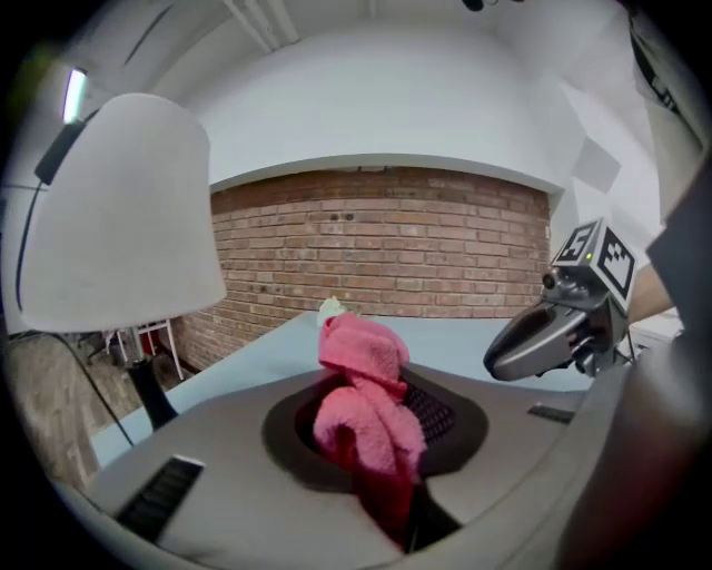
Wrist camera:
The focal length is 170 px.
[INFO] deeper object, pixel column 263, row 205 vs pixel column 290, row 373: pixel column 263, row 205
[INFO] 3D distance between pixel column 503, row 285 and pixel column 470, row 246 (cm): 25.2
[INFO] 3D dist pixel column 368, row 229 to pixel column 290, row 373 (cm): 60.8
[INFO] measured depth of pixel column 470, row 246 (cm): 66.0
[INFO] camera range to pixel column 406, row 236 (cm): 69.4
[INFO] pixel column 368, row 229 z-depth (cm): 71.3
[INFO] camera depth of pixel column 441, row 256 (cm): 68.2
